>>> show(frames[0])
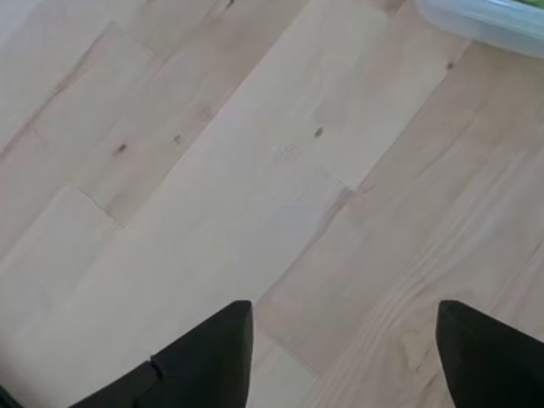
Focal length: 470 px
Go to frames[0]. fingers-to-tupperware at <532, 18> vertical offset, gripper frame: Up by 8.2 cm
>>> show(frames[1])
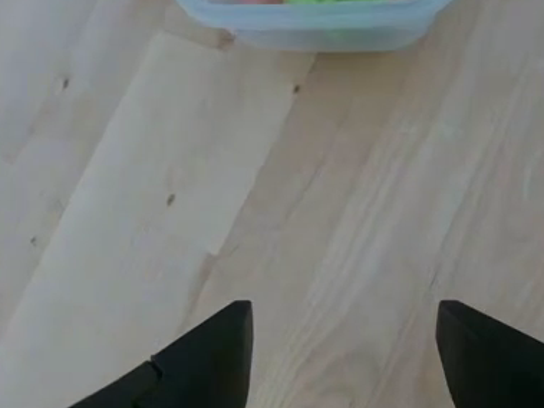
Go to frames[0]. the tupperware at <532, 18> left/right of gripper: Right
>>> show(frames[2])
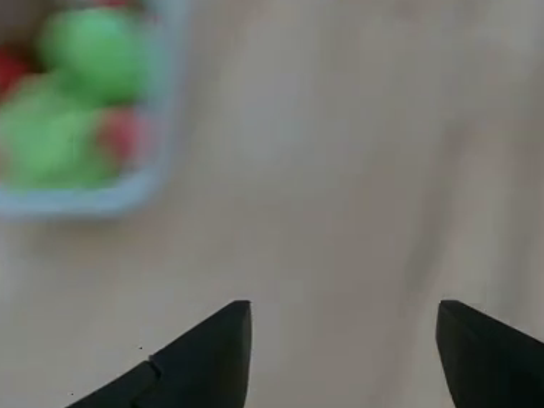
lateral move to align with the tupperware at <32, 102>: Left by 14.0 cm
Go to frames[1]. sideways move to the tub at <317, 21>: Left by 0.6 cm
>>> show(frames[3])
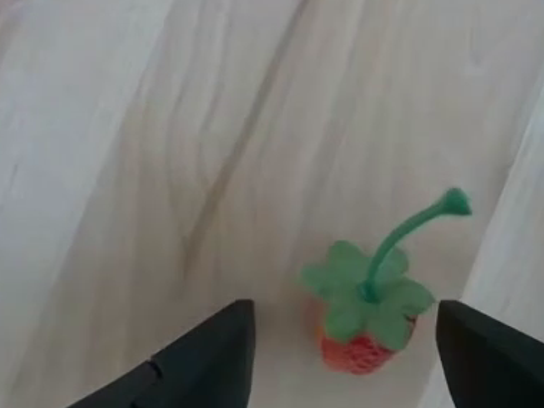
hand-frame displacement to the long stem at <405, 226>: Right by 1.4 cm, up by 2.0 cm, forward by 1.4 cm
